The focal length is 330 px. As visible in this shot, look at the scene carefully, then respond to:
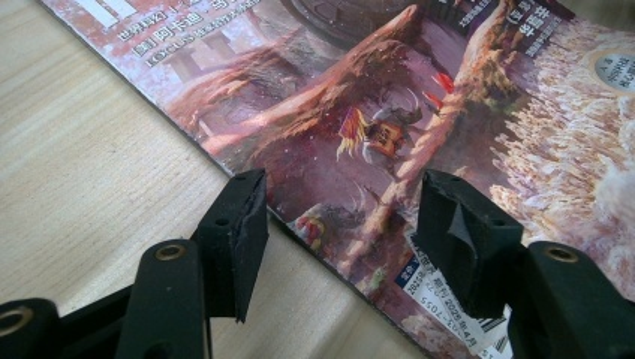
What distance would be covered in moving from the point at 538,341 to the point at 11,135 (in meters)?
0.165

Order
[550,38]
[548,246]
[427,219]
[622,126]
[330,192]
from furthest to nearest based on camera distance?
[550,38]
[622,126]
[330,192]
[427,219]
[548,246]

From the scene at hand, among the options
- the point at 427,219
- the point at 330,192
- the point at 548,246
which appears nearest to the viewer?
the point at 548,246

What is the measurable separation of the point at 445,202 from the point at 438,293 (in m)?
0.036

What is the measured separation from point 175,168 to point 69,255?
4.1 centimetres

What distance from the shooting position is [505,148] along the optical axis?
0.126 m

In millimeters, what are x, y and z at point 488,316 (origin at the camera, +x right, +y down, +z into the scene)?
(39, 31, 74)

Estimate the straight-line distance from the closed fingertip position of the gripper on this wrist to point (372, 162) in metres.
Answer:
0.018

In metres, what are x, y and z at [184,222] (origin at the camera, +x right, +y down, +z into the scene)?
(-0.044, 0.014, 0.107)

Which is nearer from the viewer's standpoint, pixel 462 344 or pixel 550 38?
pixel 462 344

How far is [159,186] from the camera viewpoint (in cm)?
11.1

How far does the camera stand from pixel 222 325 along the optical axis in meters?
0.095

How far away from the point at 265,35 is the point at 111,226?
9.4 centimetres

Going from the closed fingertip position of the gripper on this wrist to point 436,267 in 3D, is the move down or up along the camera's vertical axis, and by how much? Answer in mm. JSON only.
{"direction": "down", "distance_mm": 19}

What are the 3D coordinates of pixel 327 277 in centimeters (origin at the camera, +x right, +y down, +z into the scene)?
(0.3, 3.1, 10.5)

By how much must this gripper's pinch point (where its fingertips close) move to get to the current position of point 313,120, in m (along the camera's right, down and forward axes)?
(-0.011, -0.030, 0.008)

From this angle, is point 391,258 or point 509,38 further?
point 509,38

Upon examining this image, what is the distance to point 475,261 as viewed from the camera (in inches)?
2.80

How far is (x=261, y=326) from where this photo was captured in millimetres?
96

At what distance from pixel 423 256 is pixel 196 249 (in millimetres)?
71

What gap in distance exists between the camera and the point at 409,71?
137 millimetres

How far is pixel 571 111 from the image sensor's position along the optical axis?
13.8cm

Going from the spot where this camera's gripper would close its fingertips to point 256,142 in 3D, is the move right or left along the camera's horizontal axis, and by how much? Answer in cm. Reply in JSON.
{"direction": "left", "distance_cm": 3.1}

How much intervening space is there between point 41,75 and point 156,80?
46 millimetres

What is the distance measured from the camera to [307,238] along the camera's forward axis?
104 millimetres

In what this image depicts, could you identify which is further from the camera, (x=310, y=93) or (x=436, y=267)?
(x=310, y=93)

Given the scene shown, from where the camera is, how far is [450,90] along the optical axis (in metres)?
0.135
